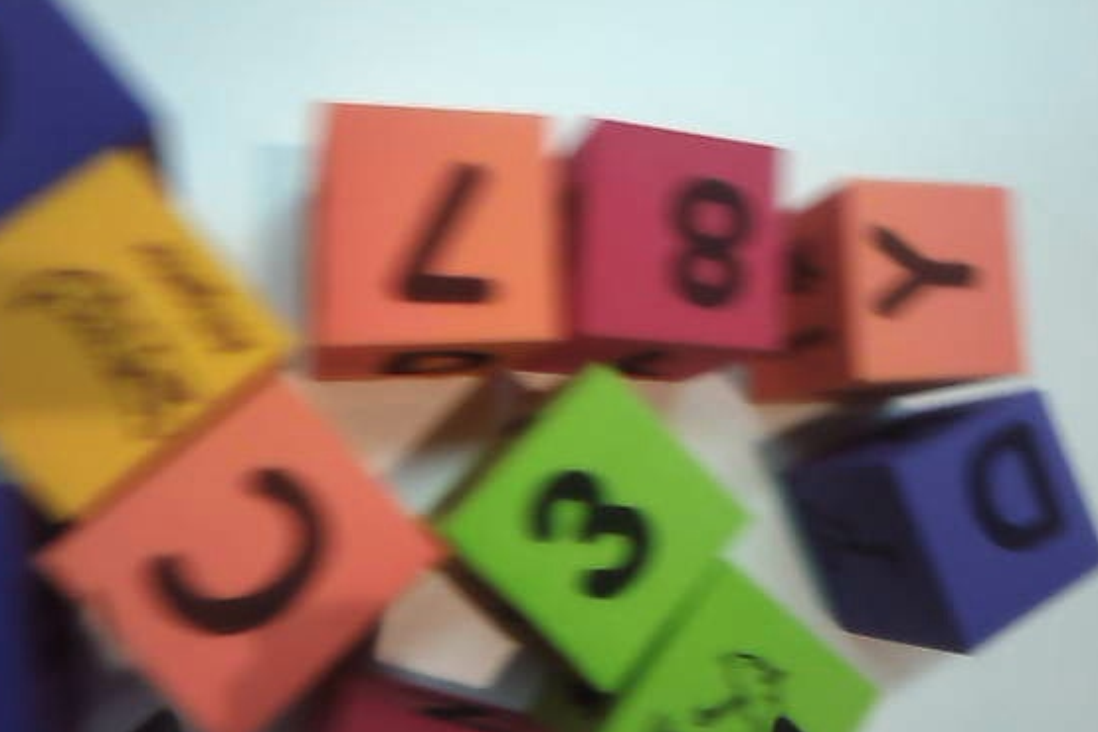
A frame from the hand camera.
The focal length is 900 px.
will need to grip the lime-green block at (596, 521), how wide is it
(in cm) 5.0 cm.
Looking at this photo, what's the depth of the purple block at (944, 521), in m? 0.215 m.
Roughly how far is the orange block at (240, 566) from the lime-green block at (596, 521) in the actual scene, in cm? 7.1 cm.
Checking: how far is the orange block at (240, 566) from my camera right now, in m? 0.166 m.
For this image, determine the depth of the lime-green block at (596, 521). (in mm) 189 mm.
